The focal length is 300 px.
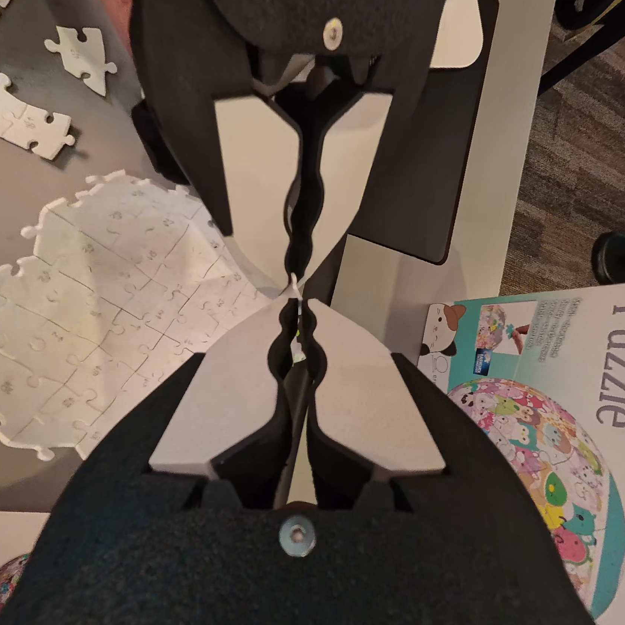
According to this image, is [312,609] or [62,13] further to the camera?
[62,13]

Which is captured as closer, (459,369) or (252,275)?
(252,275)

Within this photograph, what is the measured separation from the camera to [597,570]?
0.392 feet

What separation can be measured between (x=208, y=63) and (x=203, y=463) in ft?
0.301

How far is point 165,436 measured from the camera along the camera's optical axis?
0.066m

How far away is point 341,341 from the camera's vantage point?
0.100 m

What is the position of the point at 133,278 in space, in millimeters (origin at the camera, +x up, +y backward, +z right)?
(19, -171, -104)

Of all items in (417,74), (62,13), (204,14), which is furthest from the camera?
(62,13)

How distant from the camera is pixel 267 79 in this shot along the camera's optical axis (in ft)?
0.270

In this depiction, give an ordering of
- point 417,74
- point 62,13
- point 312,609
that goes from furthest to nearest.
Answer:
point 62,13
point 417,74
point 312,609

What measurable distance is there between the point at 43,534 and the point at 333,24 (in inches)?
4.93

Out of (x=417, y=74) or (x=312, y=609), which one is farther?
(x=417, y=74)

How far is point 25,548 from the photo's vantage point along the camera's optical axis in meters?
0.163

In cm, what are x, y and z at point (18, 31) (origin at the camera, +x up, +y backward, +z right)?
(16.1, -17.7, -17.1)

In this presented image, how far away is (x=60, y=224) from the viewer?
0.129 meters

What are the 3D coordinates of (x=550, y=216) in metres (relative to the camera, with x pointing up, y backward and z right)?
(0.376, -1.270, 0.951)

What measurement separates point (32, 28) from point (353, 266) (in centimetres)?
24.3

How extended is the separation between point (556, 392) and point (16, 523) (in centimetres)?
30.4

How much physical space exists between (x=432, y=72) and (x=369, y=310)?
0.210 metres

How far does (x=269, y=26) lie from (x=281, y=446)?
0.321 feet

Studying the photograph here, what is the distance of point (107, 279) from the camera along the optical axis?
0.162 metres

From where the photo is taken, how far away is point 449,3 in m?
0.273

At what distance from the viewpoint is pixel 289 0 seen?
71mm
